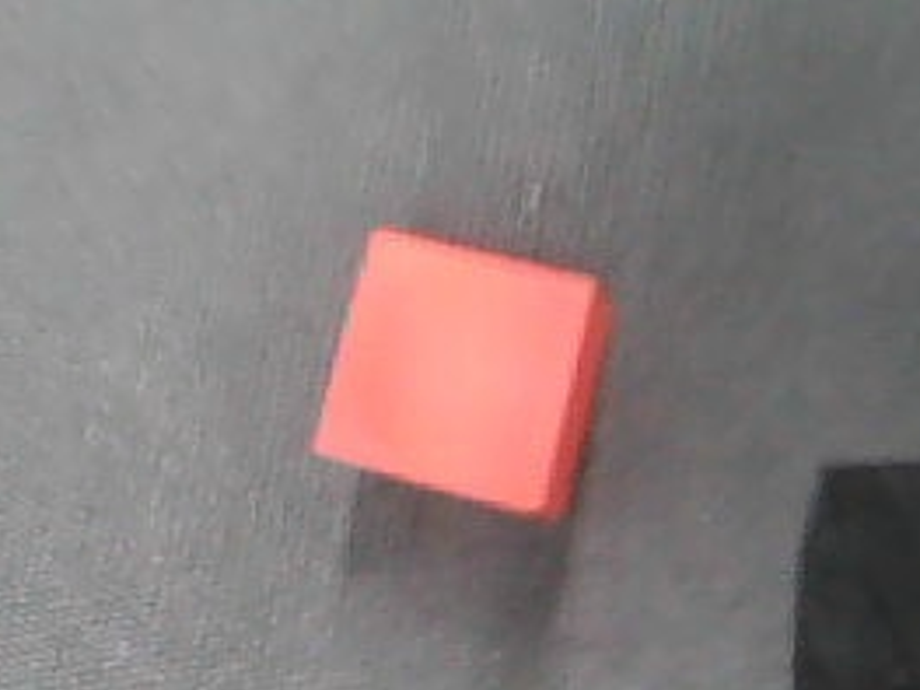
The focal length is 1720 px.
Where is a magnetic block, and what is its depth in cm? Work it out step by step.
Pixel: (466, 376)
Edge pixels: (438, 490), (497, 252)
Size in pixels = sqrt((497 - 438)^2 + (490 - 252)^2) = 245 px
True size ≈ 3.5 cm
Depth = focal length * true size / size in pixels = 1720 * 3.5 / 245 = 24.6 cm
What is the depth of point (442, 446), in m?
0.244
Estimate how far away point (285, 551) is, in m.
0.279
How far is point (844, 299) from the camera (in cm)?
27.2
